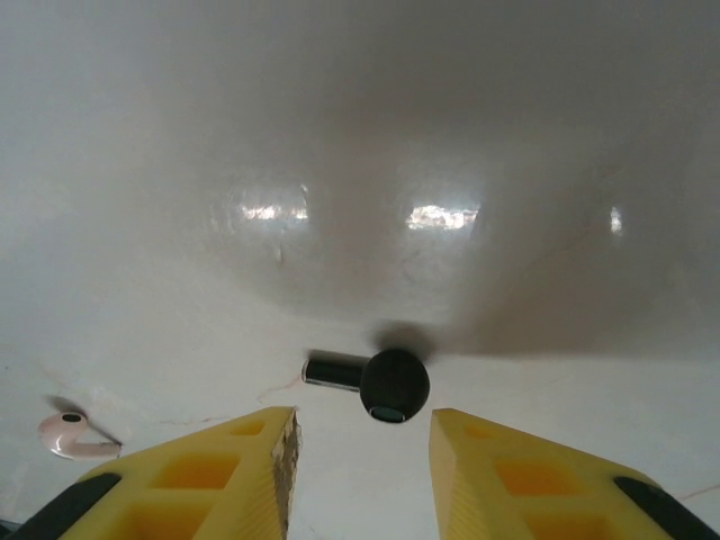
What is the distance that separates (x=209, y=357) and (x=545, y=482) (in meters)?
0.090

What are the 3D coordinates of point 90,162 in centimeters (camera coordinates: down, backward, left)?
(-2.1, -8.7, 5.3)

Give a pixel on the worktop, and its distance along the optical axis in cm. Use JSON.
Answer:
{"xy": [339, 169], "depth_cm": 7.5}

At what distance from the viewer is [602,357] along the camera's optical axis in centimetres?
9.1

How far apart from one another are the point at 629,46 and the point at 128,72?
0.074m

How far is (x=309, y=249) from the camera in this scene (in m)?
0.089

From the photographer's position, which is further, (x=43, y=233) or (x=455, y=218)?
(x=43, y=233)

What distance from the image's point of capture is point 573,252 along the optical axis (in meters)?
0.076

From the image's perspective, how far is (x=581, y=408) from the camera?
0.103 metres

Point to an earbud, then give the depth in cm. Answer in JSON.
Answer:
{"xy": [388, 386], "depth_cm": 9.4}

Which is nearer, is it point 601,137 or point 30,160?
point 601,137

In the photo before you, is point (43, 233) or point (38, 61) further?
point (43, 233)

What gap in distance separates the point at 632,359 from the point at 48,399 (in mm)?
198

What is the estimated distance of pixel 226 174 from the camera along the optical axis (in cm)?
8.2

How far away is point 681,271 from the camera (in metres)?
0.074

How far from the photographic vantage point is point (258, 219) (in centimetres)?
8.7

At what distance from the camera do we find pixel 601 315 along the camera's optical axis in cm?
8.4

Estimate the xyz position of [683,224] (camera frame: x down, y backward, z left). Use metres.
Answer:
(-0.007, -0.068, -0.051)

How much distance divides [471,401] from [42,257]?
114 millimetres
